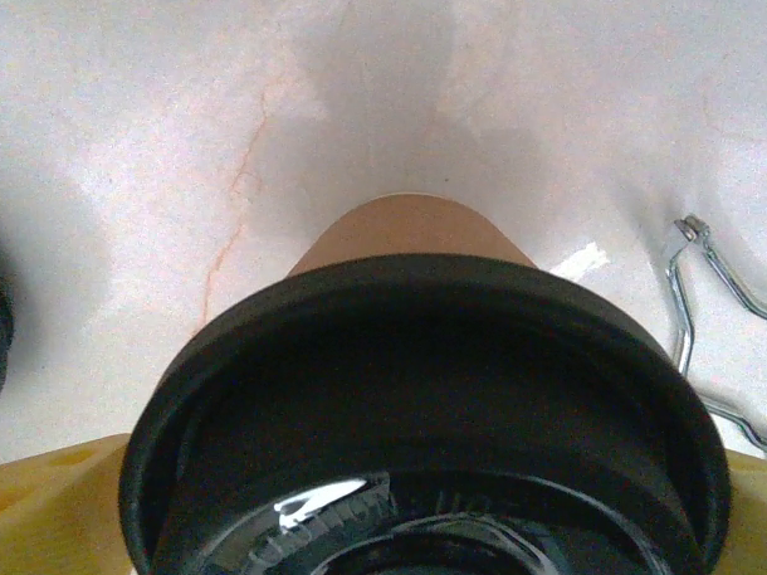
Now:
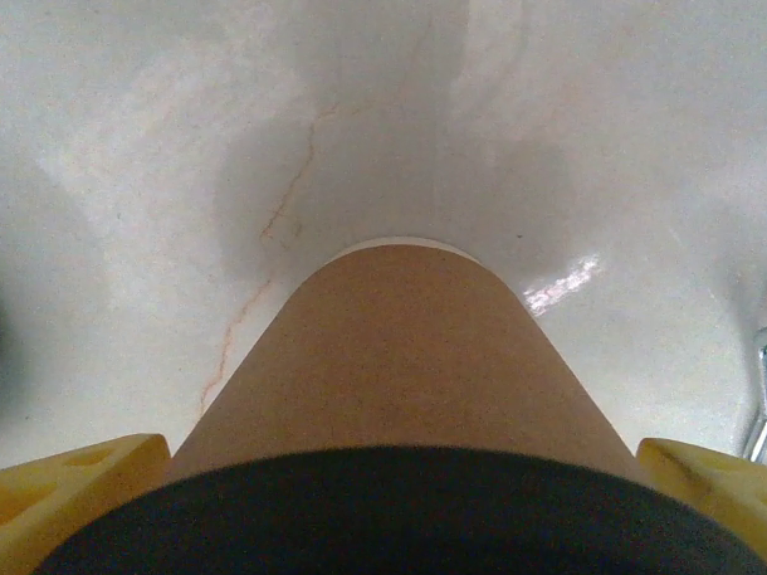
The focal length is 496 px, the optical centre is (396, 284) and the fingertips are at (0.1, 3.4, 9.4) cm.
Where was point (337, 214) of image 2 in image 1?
[291, 170]
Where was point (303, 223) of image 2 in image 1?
[263, 179]
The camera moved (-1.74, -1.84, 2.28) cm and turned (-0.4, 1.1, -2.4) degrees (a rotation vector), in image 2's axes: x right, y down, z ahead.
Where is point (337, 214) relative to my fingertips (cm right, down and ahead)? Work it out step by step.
In image 1: (291, 170)
Lens distortion: small
Without the rotation = (291, 170) rotated by (0.4, -1.1, 2.4) degrees = (286, 161)
Shift in y = 161 - 214 = -53 px
Pixels from centre = 161 - 284 = -123 px
Depth = (focal length × move down - pixels from centre × move ahead) / shift = (496 × (-1.84) - (-123) × 2.28) / (-53) = (-912.64 - (-280.44)) / (-53) = -632.2 / (-53) = 11.9 cm
Right of the camera = (x - centre x) × depth / focal length = (337 - 396) × 11.9 / 496 = -1.4 cm
Down from the camera = (y - centre y) × depth / focal length = (214 - 284) × 11.9 / 496 = -1.7 cm
Offset = (right, down, depth) - fingertips = (-1.4, -1.7, 11.9) - (0.1, 3.4, 9.4) = (-1.5, -5.1, 2.5) cm
If I closed now, would that point be between the fingertips? no
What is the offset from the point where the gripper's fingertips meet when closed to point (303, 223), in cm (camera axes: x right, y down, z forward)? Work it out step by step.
In image 1: (263, 179)
Lens distortion: small
Without the rotation = (263, 179) rotated by (0.4, -1.1, 2.4) degrees = (257, 169)
Shift in y = 169 - 223 = -54 px
Pixels from centre = 169 - 284 = -115 px
Depth = (focal length × move down - pixels from centre × move ahead) / shift = (496 × (-1.84) - (-115) × 2.28) / (-54) = (-912.64 - (-262.2)) / (-54) = -650.44 / (-54) = 12.0 cm
Right of the camera = (x - centre x) × depth / focal length = (303 - 396) × 12.0 / 496 = -2.2 cm
Down from the camera = (y - centre y) × depth / focal length = (223 - 284) × 12.0 / 496 = -1.5 cm
Offset = (right, down, depth) - fingertips = (-2.2, -1.5, 12.0) - (0.1, 3.4, 9.4) = (-2.3, -4.9, 2.6) cm
If I closed now, would that point be between the fingertips? no
